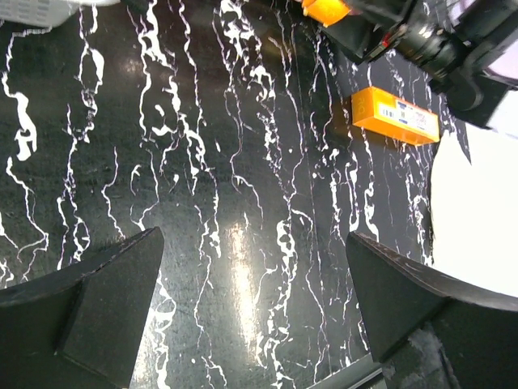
[request] which way does the white bin located at <35, 12> need to move to get to the orange box located at <380, 113>? left or right?
[reply] right
[request] Does pushing the gripper 40 cm ahead make its fingertips undershoot the white bin located at <35, 12>? Answer yes or no.
[reply] no
[request] Where is the white bin located at <35, 12> vertically in the frame compared to the orange box located at <380, 113>, up or down?
[reply] up
[request] If the orange box located at <380, 113> is the reference, is the white bin located at <35, 12> closer to the camera or farther away?
[reply] closer
